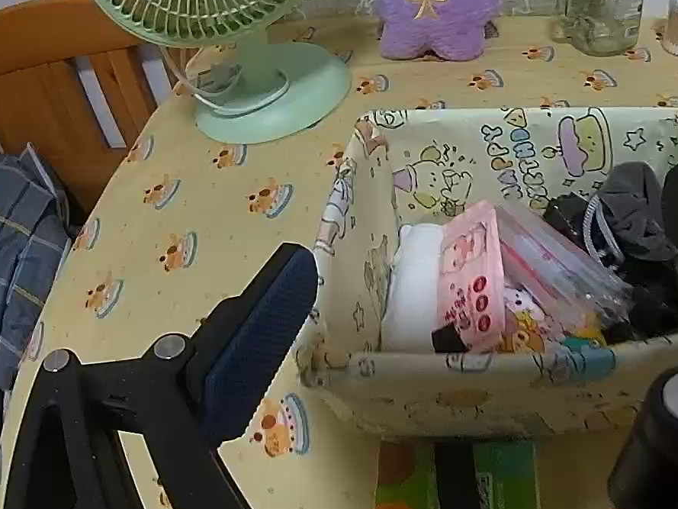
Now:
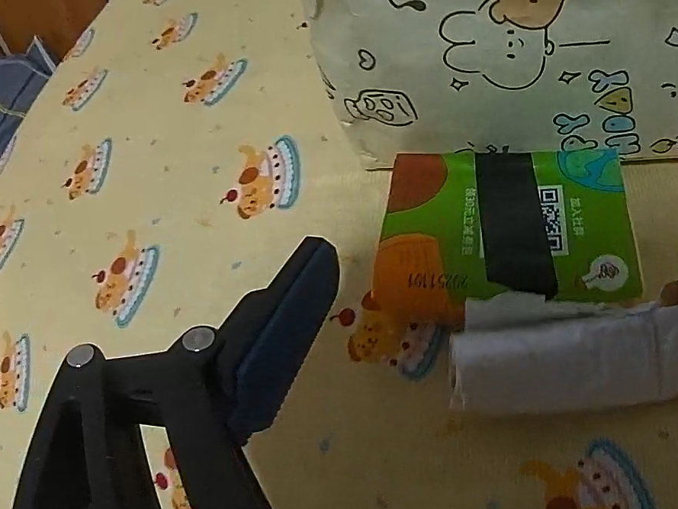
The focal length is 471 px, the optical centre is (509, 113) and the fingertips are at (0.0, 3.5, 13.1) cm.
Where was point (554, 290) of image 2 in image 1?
out of view
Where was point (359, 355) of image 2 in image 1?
out of view
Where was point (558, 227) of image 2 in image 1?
[488, 502]
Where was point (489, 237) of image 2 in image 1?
[444, 506]
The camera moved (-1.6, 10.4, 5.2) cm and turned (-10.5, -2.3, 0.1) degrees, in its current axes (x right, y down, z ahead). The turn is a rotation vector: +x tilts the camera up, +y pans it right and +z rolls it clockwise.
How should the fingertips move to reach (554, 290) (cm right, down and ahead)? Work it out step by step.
Match in image 1: out of view, so can't triangulate
Depth ≈ 11.2 cm
Right of the camera ≈ 1.1 cm
Down from the camera ≈ 4.4 cm
Offset = (right, down, depth) − fingertips = (1.1, 4.4, 11.2) − (0.0, 3.5, 13.1) = (1.1, 0.9, -1.9) cm
Between the fingers? yes
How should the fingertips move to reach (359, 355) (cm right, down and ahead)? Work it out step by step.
Match in image 1: out of view, so can't triangulate
Depth ≈ 12.2 cm
Right of the camera ≈ -4.5 cm
Down from the camera ≈ 7.2 cm
Offset = (right, down, depth) − fingertips = (-4.5, 7.2, 12.2) − (0.0, 3.5, 13.1) = (-4.5, 3.7, -0.9) cm
Between the fingers? no
